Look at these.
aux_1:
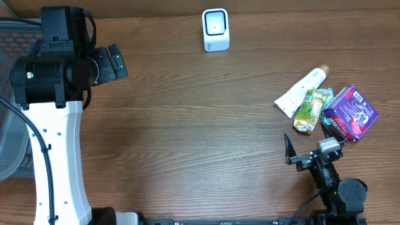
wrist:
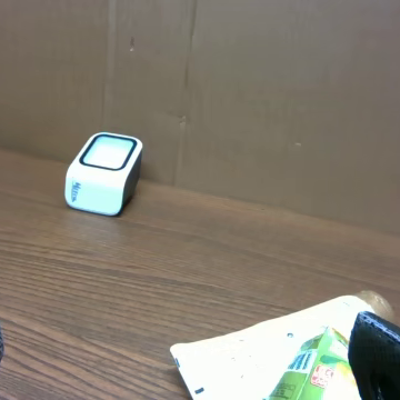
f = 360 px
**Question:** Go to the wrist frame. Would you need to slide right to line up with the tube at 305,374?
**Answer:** Yes.

